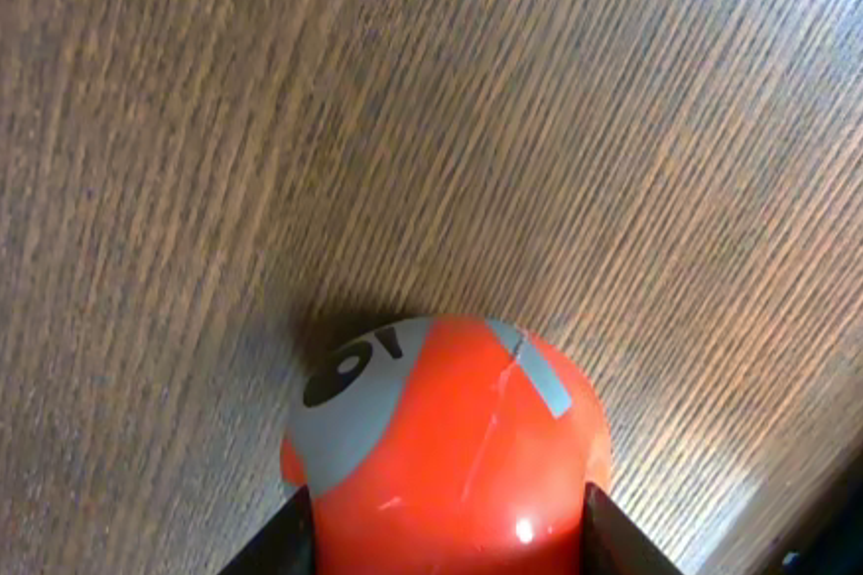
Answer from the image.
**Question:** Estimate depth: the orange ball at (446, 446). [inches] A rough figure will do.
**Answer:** 3

